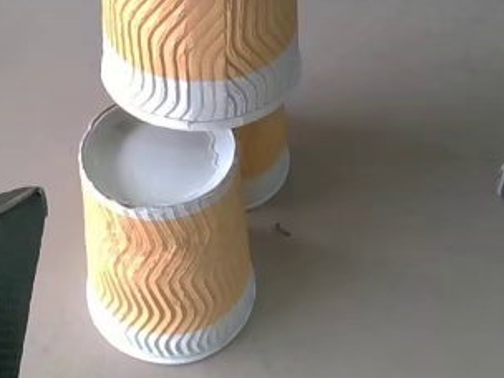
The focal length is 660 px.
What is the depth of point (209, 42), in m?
0.189
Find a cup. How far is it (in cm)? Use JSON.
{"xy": [168, 249], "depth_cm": 20.8}
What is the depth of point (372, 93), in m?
0.339
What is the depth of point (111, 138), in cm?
21.3
